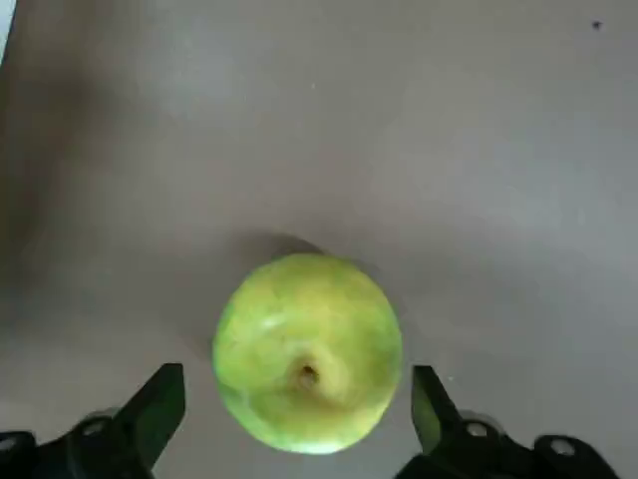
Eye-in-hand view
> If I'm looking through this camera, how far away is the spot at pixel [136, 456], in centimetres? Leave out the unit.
8
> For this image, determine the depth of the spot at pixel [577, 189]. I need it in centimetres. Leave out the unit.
20
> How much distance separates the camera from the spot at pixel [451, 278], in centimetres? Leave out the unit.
21
